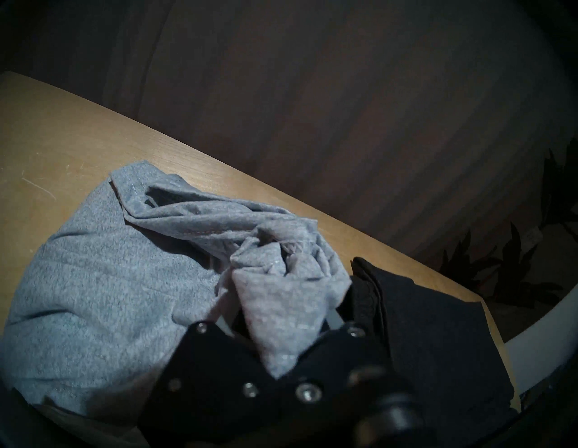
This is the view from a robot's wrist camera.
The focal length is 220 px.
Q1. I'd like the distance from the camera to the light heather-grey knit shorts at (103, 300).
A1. About 9.9cm.

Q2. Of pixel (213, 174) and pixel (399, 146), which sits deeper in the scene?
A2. Pixel (399, 146).

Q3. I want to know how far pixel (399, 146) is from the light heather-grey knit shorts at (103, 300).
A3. About 92.0cm.

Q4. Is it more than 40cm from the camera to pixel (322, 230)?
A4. Nope.

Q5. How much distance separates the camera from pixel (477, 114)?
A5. About 67.9cm.

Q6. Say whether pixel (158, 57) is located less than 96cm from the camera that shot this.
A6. Yep.

